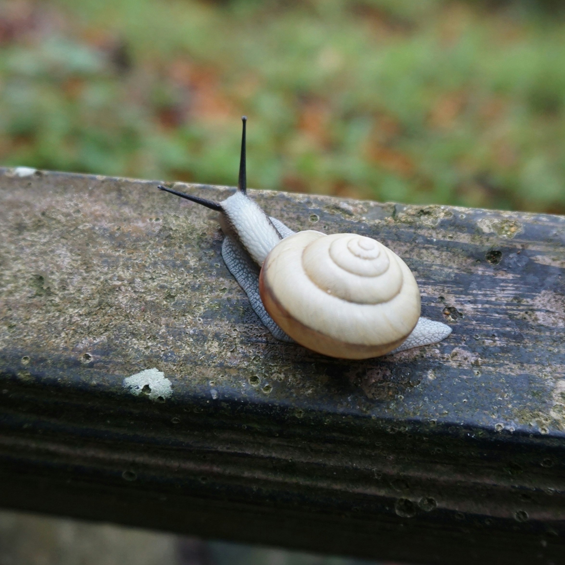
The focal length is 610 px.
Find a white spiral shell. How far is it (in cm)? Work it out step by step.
Location: (339, 294)
Endpoints: (261, 270), (418, 318)
Size in pixels = √((418 - 261)² + (318 - 270)²) = 164 px
Actual size ≈ 3.4 cm
Depth = focal length × actual size / size in pixels = 610 × 3.4 / 164 = 12.6 cm
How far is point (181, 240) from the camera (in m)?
0.153
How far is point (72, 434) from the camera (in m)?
0.136
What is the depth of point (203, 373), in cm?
13.2
